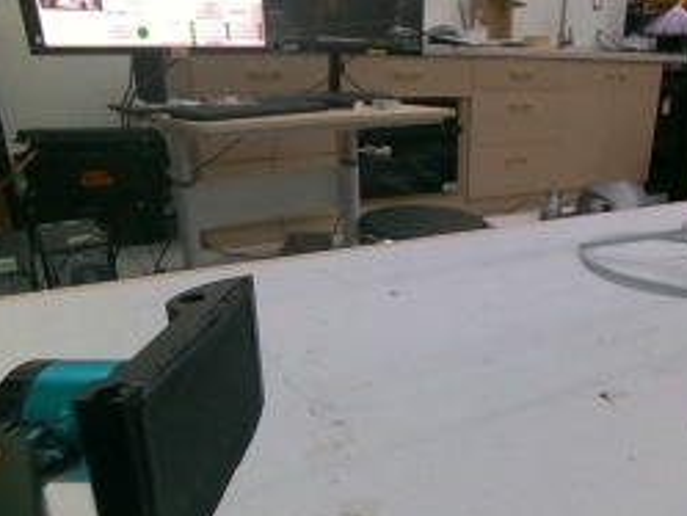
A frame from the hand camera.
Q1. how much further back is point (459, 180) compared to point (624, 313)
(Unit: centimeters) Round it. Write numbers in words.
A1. Two hundred twenty-four centimetres

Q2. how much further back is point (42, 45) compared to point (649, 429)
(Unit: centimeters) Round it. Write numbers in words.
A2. One hundred thirty-two centimetres

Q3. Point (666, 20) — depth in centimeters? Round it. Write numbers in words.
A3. Two hundred ninety-five centimetres

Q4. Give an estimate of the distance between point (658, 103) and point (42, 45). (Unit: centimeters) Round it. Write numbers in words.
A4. Two hundred sixty-five centimetres

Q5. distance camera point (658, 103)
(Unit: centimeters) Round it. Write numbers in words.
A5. Two hundred eighty-six centimetres

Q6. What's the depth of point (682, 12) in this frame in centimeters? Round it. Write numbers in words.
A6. Two hundred ninety centimetres

